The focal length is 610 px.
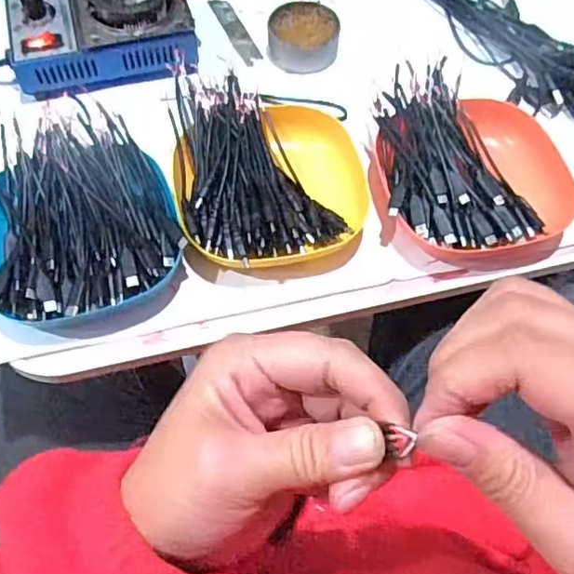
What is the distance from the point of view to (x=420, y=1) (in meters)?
0.585

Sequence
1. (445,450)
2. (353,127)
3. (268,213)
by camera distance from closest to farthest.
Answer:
(445,450) < (268,213) < (353,127)

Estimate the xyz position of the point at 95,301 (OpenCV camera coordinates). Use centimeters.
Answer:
(-12.5, 1.0, 39.9)

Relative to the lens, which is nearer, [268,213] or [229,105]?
[268,213]

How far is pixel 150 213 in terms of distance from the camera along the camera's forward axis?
1.422ft

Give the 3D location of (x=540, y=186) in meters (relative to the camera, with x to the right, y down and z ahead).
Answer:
(0.188, -0.074, 0.454)

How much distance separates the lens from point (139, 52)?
0.503 meters

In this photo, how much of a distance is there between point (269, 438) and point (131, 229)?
0.257 m

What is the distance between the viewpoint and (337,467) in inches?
8.14

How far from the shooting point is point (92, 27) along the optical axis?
500 millimetres

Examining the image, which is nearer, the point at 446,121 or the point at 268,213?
the point at 268,213

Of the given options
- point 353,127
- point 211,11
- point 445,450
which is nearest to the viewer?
point 445,450

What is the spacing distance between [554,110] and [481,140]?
9.2 centimetres

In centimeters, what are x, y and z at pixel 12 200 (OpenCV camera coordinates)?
(-19.5, -6.1, 43.4)

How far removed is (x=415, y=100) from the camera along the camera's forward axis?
46.4 cm

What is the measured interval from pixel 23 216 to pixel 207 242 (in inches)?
5.17

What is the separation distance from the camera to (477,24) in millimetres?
563

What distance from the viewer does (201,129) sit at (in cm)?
45.7

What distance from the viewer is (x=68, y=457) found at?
0.249 meters

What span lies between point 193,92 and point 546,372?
0.371 meters

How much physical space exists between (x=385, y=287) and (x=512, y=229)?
0.098 metres

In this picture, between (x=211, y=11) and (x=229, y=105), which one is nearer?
(x=229, y=105)

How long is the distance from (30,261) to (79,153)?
0.092 m
